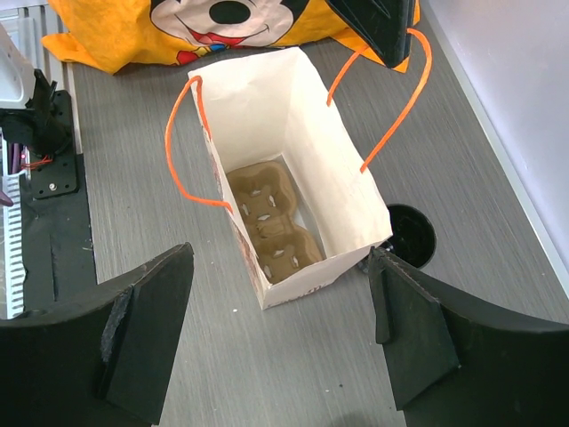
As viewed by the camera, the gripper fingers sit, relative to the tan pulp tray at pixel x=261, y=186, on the right.
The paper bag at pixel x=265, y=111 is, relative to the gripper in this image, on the left.
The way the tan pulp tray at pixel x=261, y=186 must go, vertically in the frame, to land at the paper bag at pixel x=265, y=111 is up.
